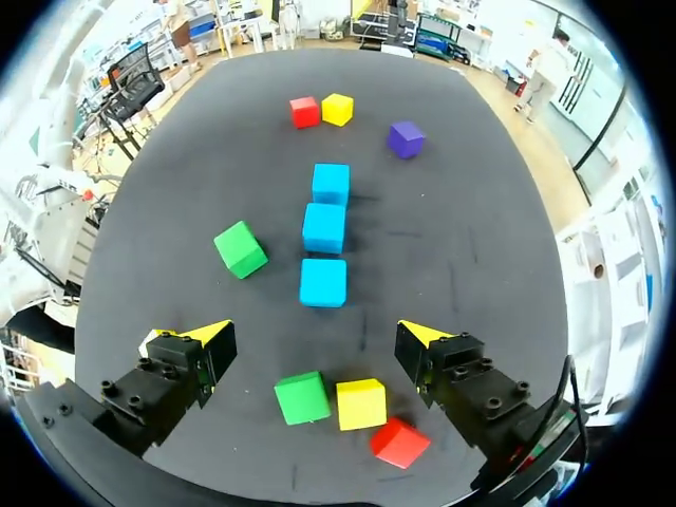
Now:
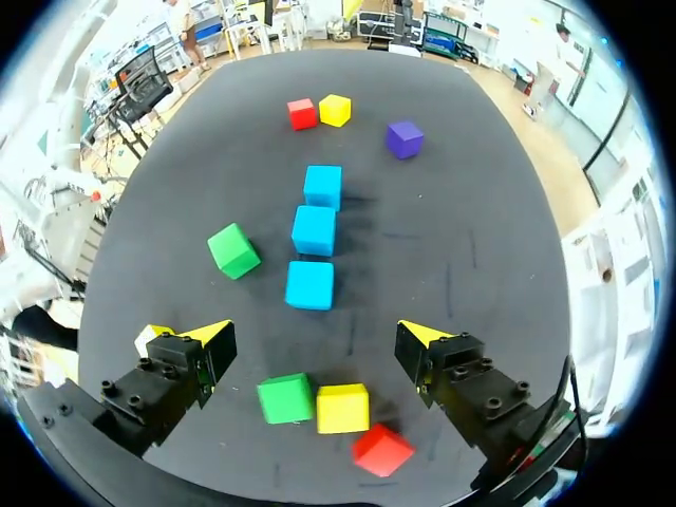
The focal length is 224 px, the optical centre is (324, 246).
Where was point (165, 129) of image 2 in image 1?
[158, 127]
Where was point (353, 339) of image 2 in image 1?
[364, 335]
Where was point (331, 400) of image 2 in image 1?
[350, 395]
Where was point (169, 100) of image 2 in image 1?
[160, 98]
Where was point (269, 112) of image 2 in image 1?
[266, 111]
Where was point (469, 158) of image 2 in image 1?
[466, 159]
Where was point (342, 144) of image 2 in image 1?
[344, 143]
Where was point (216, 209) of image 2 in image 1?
[218, 208]
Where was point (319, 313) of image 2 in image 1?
[330, 310]
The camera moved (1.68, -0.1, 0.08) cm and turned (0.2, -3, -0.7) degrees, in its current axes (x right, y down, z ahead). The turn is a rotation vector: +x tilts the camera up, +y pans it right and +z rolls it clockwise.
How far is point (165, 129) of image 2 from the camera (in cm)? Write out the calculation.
In image 1: (158, 127)
Lens distortion: too large to triangulate
Depth ≈ 31.5 cm
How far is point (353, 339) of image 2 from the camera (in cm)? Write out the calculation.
In image 1: (364, 335)
Lens distortion: too large to triangulate
Depth ≈ 16.0 cm
